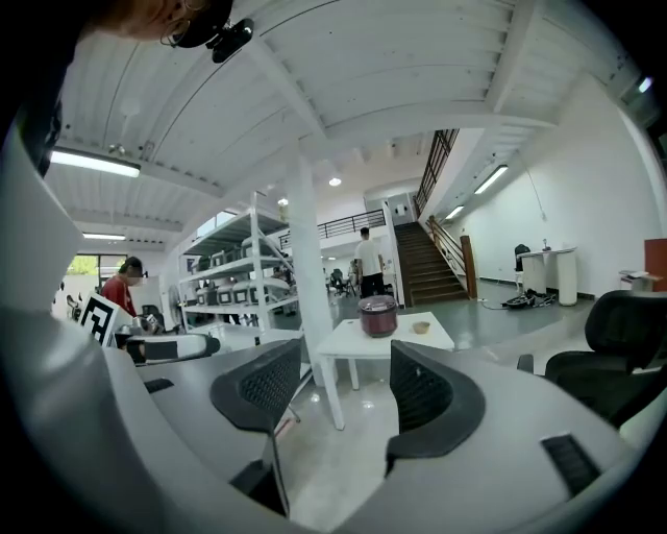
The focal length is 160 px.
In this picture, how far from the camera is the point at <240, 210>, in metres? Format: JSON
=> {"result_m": 5.757}
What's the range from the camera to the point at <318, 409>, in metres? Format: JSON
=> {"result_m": 1.131}
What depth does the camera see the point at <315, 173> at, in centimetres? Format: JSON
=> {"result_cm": 735.3}
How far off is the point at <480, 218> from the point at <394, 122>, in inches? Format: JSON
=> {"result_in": 153.7}
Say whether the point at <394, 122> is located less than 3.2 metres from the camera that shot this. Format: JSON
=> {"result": true}
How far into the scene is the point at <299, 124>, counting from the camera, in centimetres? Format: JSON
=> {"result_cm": 139.2}
